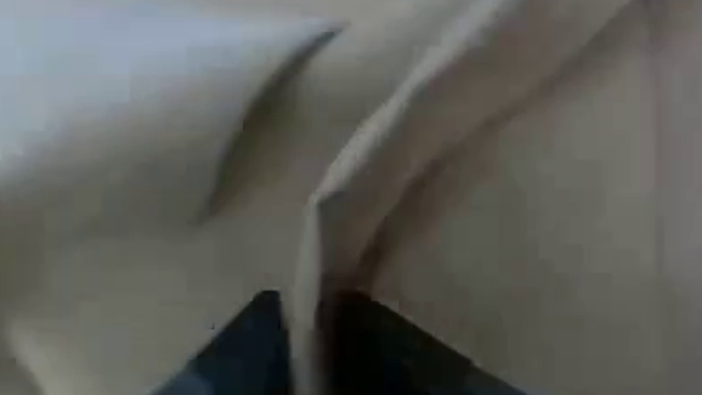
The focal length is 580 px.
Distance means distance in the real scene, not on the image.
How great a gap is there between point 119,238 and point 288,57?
0.176ft

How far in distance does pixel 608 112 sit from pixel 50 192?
121 millimetres

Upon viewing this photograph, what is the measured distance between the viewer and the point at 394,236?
12.3 centimetres

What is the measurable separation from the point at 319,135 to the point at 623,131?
64 mm

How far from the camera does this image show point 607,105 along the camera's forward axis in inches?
5.24

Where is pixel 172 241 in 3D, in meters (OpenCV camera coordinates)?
(-0.039, 0.010, 0.121)

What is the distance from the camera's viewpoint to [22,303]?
0.114 m

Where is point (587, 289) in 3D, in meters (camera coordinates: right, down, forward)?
(0.047, 0.019, 0.121)

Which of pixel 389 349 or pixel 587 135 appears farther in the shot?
pixel 587 135

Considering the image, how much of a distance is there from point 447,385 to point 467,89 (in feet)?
0.237

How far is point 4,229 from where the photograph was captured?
11.4 cm

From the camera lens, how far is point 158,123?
118mm

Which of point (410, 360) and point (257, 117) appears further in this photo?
point (257, 117)

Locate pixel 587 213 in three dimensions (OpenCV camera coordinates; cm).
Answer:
(4.8, 0.3, 12.6)

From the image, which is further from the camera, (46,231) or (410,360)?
(46,231)

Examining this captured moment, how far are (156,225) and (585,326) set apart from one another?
3.55 inches

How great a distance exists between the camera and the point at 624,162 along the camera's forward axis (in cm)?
12.9

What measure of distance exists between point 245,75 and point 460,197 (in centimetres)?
5.2

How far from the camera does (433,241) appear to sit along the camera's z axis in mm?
122

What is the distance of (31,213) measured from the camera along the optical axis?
115 mm

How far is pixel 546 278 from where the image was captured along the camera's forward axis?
121mm
